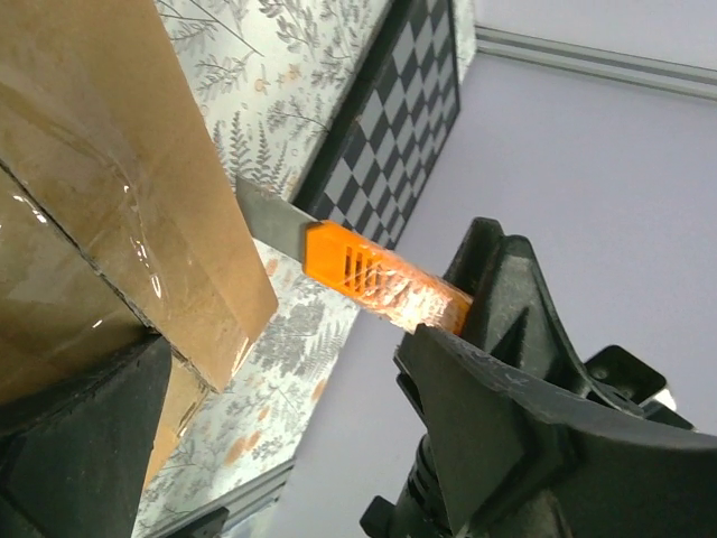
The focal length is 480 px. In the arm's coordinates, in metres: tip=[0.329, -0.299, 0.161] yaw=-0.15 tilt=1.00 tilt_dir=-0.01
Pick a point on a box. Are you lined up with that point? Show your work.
Box: at (33, 229)
Going straight down, the gripper lands at: (217, 297)
Error right in the image ≈ -0.044 m
Error up in the image ≈ 0.057 m
Image right, in the arm's axes = (cos(yaw), sin(yaw)) = (cos(-0.15), sin(-0.15)) = (0.989, -0.149)
Image up, in the arm's axes = (-sin(yaw), cos(yaw)) = (0.149, 0.989)
Move = error right × image right + error up × image up = -0.044 × (0.989, -0.149) + 0.057 × (0.149, 0.989) = (-0.035, 0.063) m
Goal = tip + move = (0.329, -0.299) + (-0.035, 0.063) = (0.294, -0.236) m
Distance to move = √((-0.035)² + 0.063²) = 0.072 m
Lined up (within 0.02 m)? 0.072 ≥ 0.02, so no
